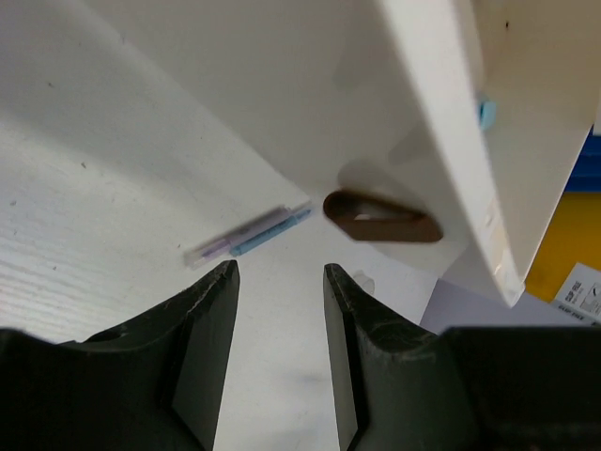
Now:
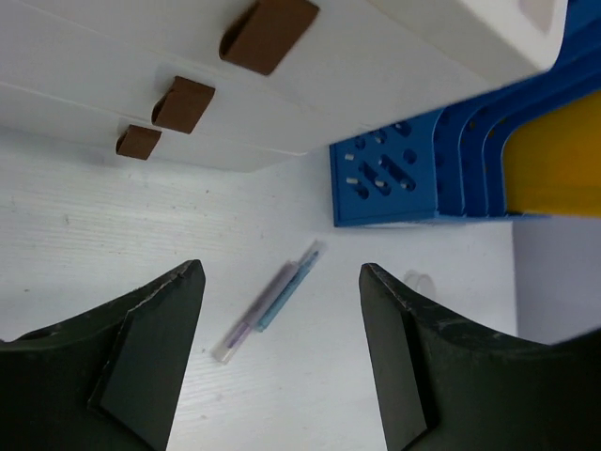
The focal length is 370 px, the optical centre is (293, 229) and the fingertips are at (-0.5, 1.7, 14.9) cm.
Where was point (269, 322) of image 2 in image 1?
[247, 251]
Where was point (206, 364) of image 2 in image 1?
[175, 259]
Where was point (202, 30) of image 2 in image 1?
out of view
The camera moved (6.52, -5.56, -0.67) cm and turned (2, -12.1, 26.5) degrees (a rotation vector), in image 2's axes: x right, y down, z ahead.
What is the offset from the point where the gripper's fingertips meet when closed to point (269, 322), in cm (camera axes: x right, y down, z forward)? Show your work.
In image 1: (247, 251)
Lens distortion: small
Corrected for the turn = (247, 251) rotated by (-2, 12.1, -26.5) degrees = (340, 264)
Disparity in x = 340 − 269 = 71 px
Pixels from centre = 340 − 293 = 47 px
Depth = (focal length × move right − pixels from centre × move ahead) / disparity = (370 × 6.52 − 47 × (-0.67)) / 71 = (2412.4 − (-31.49)) / 71 = 2443.89 / 71 = 34.4 cm
Right of the camera = (x − centre x) × depth / focal length = (269 − 293) × 34.4 / 370 = -2.2 cm
Down from the camera = (y − centre y) × depth / focal length = (322 − 229) × 34.4 / 370 = 8.6 cm
Offset = (right, down, depth) − fingertips = (-2.2, 8.6, 34.4) − (-0.5, 1.7, 14.9) = (-1.7, 6.9, 19.5) cm
Is that point where the fingertips would close? no
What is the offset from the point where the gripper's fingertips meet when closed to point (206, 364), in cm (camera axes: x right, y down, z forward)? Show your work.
In image 1: (175, 259)
Lens distortion: small
Corrected for the turn = (175, 259) rotated by (-2, 12.1, -26.5) degrees = (281, 301)
Disparity in x = 281 − 206 = 75 px
Pixels from centre = 281 − 293 = -12 px
Depth = (focal length × move right − pixels from centre × move ahead) / disparity = (370 × 6.52 − (-12) × (-0.67)) / 75 = (2412.4 − 8.04) / 75 = 2404.36 / 75 = 32.1 cm
Right of the camera = (x − centre x) × depth / focal length = (206 − 293) × 32.1 / 370 = -7.5 cm
Down from the camera = (y − centre y) × depth / focal length = (364 − 229) × 32.1 / 370 = 11.7 cm
Offset = (right, down, depth) − fingertips = (-7.5, 11.7, 32.1) − (-0.5, 1.7, 14.9) = (-7.0, 10.0, 17.2) cm
Is that point where the fingertips would close? no
